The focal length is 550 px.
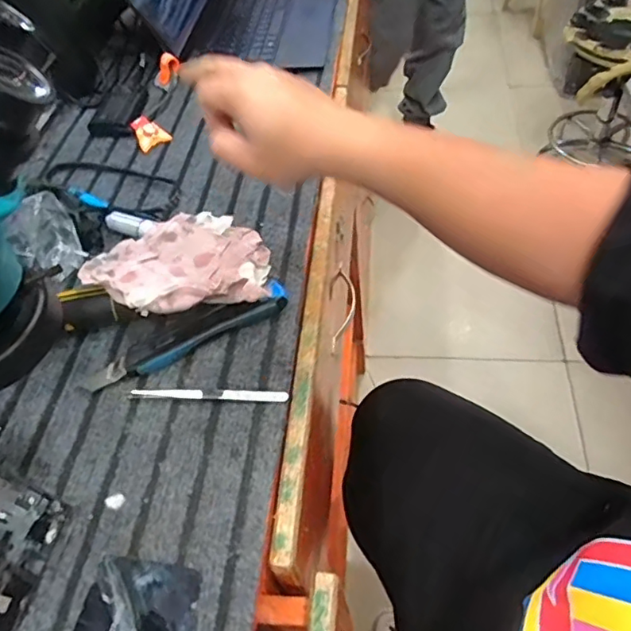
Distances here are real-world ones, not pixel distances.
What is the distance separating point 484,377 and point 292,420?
995 millimetres

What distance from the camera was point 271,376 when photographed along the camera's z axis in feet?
1.567

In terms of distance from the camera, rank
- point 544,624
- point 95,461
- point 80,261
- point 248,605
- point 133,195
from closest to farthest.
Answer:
1. point 544,624
2. point 248,605
3. point 95,461
4. point 80,261
5. point 133,195

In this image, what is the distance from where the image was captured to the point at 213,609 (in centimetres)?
37.6

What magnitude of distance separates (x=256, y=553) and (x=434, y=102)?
164.1cm

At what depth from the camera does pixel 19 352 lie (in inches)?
14.56

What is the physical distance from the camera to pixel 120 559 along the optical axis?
1.316 ft

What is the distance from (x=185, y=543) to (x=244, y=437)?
86mm

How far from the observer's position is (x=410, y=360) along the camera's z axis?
1.373 meters

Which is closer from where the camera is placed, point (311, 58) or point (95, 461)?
point (95, 461)

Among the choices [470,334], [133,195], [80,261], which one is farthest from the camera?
[470,334]

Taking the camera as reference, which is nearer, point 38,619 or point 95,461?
point 38,619

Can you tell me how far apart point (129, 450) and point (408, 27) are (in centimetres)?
140.9

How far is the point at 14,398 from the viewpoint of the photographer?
49.3 cm

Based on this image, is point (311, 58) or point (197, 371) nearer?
point (197, 371)

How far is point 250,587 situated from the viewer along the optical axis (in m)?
0.382

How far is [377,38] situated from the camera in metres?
1.457

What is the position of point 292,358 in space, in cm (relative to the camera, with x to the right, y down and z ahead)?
(-1.9, 3.7, 49.0)

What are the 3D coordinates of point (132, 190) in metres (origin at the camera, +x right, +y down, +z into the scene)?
(-0.211, -0.146, 0.644)

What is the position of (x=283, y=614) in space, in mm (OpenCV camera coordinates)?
(-22, 206, 392)

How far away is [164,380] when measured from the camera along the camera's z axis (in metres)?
0.486

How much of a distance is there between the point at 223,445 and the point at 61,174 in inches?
17.00

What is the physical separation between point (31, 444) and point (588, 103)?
1962 mm
